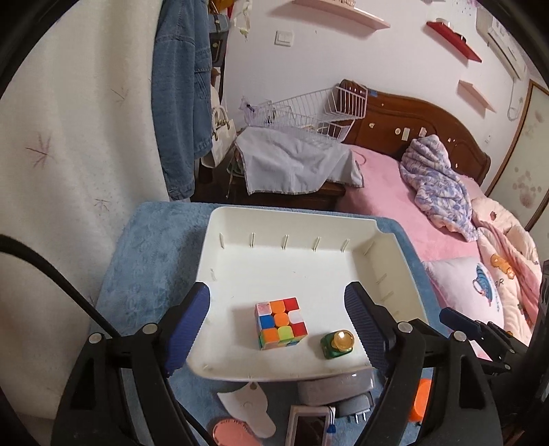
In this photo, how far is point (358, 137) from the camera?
105.7 centimetres

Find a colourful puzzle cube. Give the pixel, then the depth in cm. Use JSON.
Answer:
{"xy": [280, 323], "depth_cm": 23.9}

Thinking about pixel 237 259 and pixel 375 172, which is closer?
pixel 237 259

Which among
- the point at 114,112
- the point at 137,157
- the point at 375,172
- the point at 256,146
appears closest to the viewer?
the point at 114,112

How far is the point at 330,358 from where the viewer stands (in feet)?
0.824

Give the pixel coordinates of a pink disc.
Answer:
(235,432)

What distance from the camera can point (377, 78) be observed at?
0.880 meters

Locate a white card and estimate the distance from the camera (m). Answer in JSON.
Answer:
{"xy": [247, 408], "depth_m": 0.183}

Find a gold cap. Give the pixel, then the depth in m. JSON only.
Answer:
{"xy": [338, 343], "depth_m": 0.238}

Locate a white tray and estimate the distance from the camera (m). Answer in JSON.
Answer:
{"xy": [394, 260], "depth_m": 0.317}

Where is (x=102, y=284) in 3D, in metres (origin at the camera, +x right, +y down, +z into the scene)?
(-0.303, 0.097, 0.266)

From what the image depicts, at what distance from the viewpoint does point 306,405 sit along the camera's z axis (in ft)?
0.626

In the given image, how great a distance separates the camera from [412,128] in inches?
39.46

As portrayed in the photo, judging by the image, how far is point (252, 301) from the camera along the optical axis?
1.010ft

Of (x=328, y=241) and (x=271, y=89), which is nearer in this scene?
(x=328, y=241)

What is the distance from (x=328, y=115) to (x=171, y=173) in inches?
33.61

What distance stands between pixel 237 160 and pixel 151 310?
0.635m

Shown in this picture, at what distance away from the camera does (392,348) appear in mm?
63

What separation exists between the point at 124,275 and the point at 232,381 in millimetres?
248

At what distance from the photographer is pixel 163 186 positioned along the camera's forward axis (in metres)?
0.453

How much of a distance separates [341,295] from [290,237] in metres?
0.136

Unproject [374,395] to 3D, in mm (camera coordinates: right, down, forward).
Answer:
(148, 249, 214)
